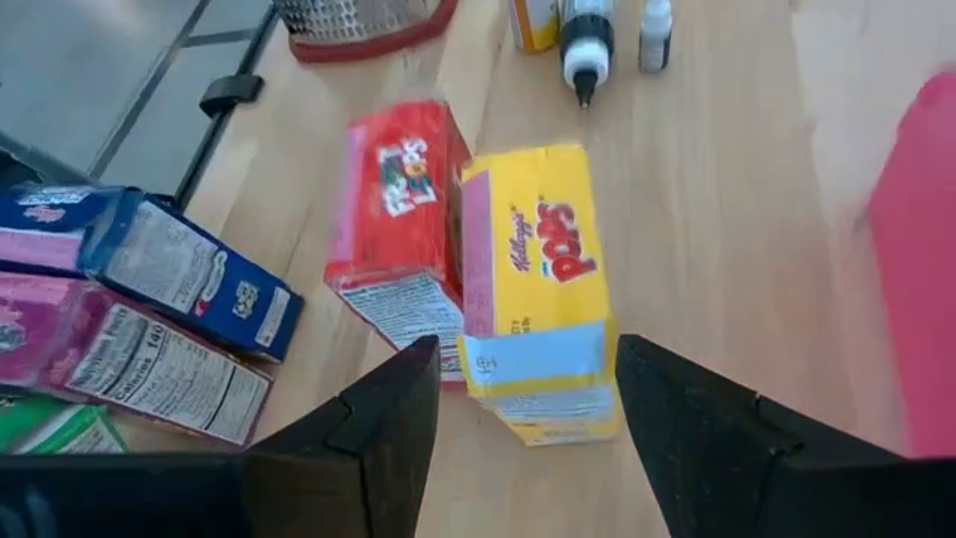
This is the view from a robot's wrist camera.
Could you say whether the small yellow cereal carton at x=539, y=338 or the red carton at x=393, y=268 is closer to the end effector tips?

The small yellow cereal carton

